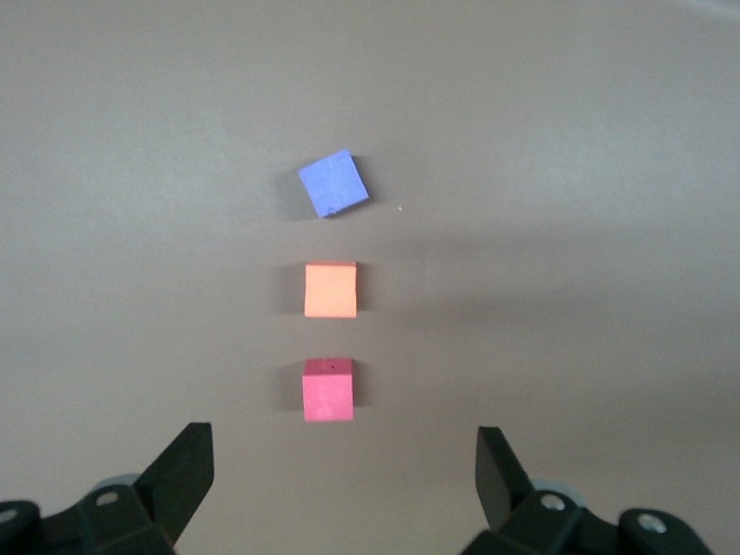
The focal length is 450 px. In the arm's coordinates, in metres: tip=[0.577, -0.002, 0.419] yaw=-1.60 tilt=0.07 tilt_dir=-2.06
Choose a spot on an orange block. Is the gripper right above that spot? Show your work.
Orange block: pixel (330, 280)
Where the gripper would land: (344, 298)
Offset right in the picture ≈ -0.017 m
Offset up in the picture ≈ 0.023 m
Picture right, in the arm's axes = (cos(yaw), sin(yaw)) = (cos(-1.60), sin(-1.60)) = (-0.029, -1.000)
Picture up, in the arm's axes = (-sin(yaw), cos(yaw)) = (1.000, -0.029)
Move = offset right * picture right + offset up * picture up = -0.017 * (-0.029, -1.000) + 0.023 * (1.000, -0.029) = (0.023, 0.016) m
New position = tip + move = (0.577, -0.002) + (0.023, 0.016) = (0.600, 0.014) m
Length of the move = sqrt(0.023^2 + 0.016^2) = 0.028 m
Lined up (within 0.02 m)? 0.028 >= 0.02, so no
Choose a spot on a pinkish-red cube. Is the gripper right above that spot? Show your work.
Pinkish-red cube: pixel (327, 376)
Where the gripper would land: (344, 298)
Offset right in the picture ≈ -0.023 m
Offset up in the picture ≈ -0.096 m
Picture right, in the arm's axes = (cos(yaw), sin(yaw)) = (cos(-1.60), sin(-1.60)) = (-0.029, -1.000)
Picture up, in the arm's axes = (-sin(yaw), cos(yaw)) = (1.000, -0.029)
Move = offset right * picture right + offset up * picture up = -0.023 * (-0.029, -1.000) + (-0.096) * (1.000, -0.029) = (-0.095, 0.026) m
New position = tip + move = (0.577, -0.002) + (-0.095, 0.026) = (0.482, 0.024) m
Length of the move = sqrt((-0.095)^2 + 0.026^2) = 0.098 m
Lined up (within 0.02 m)? 0.098 >= 0.02, so no
